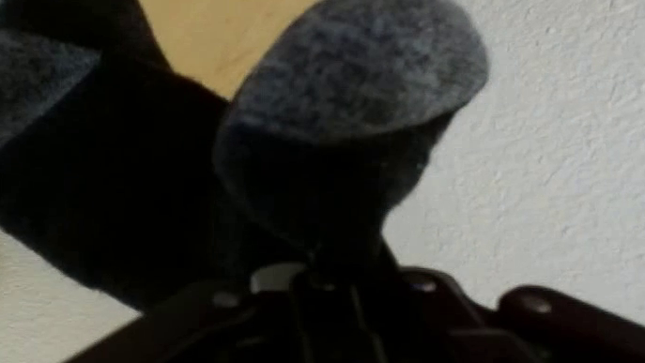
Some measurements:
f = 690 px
The camera sees the sock seen at 120,171 at a depth of 16.4 centimeters.
Taking depth into account, the sock seen at 120,171 and the surface at 508,78 are 48.2 centimeters apart.
The surface at 508,78 appears at a camera distance of 59.6 centimeters.
The depth of the surface at 568,244 is 56.1 centimeters.
